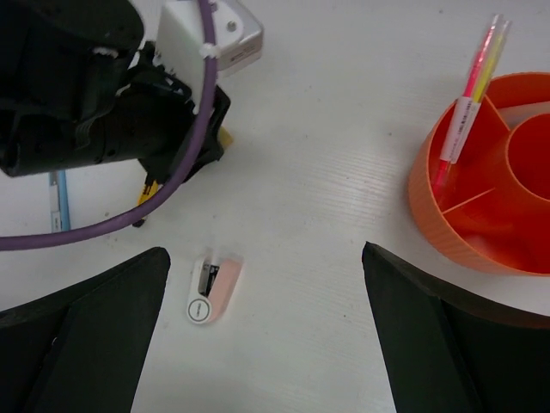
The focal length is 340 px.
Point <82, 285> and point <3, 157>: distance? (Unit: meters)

0.133m

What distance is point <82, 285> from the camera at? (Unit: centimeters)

9.9cm

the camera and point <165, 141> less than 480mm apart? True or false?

true

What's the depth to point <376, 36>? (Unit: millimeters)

376mm

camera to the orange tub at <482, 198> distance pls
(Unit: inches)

9.9in

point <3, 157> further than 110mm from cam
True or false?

true

